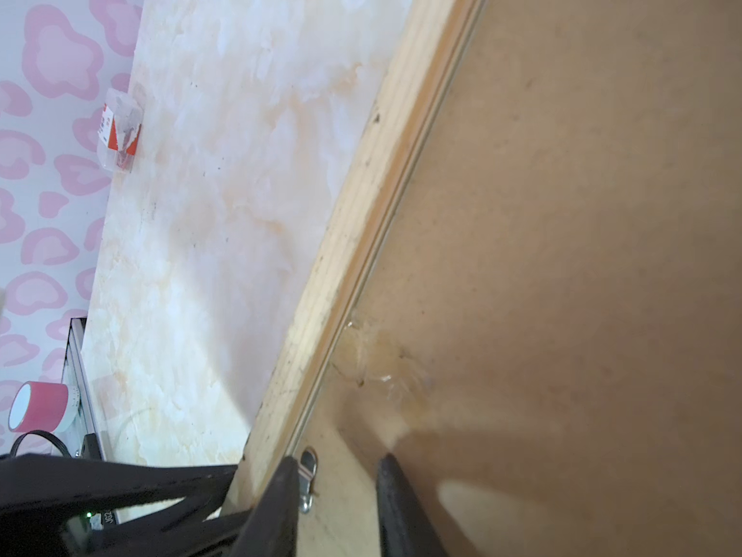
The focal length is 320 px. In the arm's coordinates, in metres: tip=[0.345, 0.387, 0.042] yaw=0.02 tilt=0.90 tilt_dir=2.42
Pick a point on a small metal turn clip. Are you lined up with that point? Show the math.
Small metal turn clip: pixel (308, 468)
Going straight down, the gripper lands at: (367, 457)
Error right in the picture ≈ -0.025 m
Error up in the picture ≈ -0.009 m
Picture right, in the arm's axes = (cos(yaw), sin(yaw)) = (cos(0.02), sin(0.02)) = (1.000, 0.020)
Picture up, in the arm's axes = (-sin(yaw), cos(yaw)) = (-0.020, 1.000)
Move = error right × picture right + error up × picture up = -0.025 × (1.000, 0.020) + (-0.009) × (-0.020, 1.000) = (-0.025, -0.009) m
Goal = tip + move = (0.345, 0.387) + (-0.025, -0.009) = (0.320, 0.378) m
Distance to move = √((-0.025)² + (-0.009)²) = 0.027 m
Lined up (within 0.02 m)? 0.027 ≥ 0.02, so no
